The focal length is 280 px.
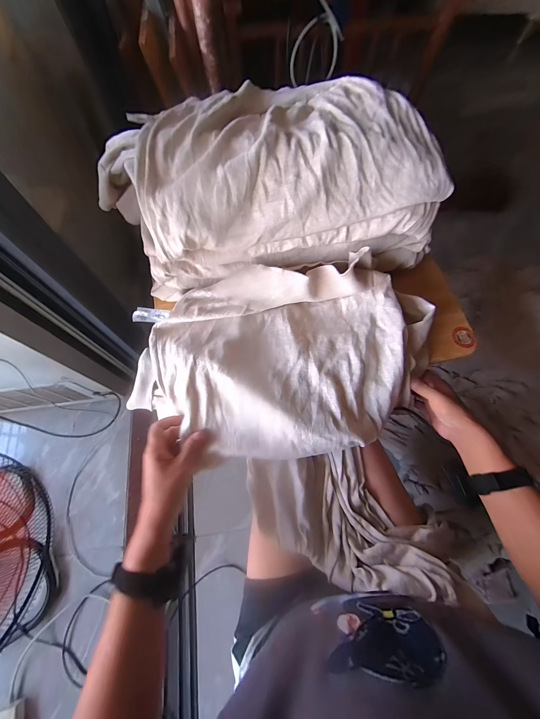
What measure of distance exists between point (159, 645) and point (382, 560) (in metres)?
0.28

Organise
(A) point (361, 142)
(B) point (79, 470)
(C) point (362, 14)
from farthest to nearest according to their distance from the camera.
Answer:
(C) point (362, 14) → (B) point (79, 470) → (A) point (361, 142)

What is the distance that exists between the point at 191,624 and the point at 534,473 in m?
0.97

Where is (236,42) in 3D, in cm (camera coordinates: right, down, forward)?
(-8.1, -76.7, 67.2)

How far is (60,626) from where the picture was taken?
0.71 metres

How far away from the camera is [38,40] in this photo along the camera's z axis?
623 millimetres

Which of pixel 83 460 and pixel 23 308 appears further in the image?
pixel 83 460

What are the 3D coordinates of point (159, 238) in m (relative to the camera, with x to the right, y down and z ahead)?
(-0.152, -0.166, 0.382)

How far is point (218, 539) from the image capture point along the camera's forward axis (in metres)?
0.81

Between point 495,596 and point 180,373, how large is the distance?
3.189ft

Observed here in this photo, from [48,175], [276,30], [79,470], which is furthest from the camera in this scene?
[79,470]

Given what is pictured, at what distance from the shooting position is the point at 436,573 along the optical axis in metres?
0.35

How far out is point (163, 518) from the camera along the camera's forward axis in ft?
1.06

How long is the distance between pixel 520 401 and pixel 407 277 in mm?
454

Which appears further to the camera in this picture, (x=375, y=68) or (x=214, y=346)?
(x=375, y=68)

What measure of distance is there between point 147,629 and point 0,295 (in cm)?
46.5

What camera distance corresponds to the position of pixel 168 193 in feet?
1.22

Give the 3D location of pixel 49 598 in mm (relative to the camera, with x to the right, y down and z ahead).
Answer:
(-579, 629, 732)

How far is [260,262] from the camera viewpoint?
472 millimetres

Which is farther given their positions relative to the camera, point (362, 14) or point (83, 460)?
point (362, 14)

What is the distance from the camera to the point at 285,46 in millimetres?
698

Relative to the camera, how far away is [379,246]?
468mm

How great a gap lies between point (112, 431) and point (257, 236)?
32.09 inches
